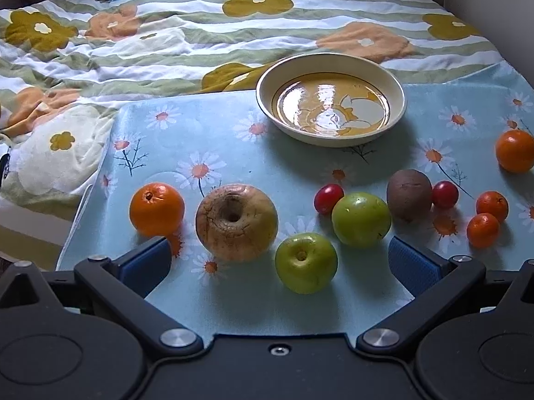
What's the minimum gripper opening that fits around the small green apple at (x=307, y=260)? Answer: Just about 5.1 centimetres.
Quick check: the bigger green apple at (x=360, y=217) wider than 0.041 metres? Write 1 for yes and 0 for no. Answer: 1
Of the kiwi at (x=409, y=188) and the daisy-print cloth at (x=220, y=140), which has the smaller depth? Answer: Pretty sure it's the kiwi.
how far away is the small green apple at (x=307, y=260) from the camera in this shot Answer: About 26.7 centimetres from the camera.
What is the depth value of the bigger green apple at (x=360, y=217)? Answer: About 29.4 centimetres.
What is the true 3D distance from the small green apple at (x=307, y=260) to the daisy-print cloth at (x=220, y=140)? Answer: Estimated: 22.4 centimetres.
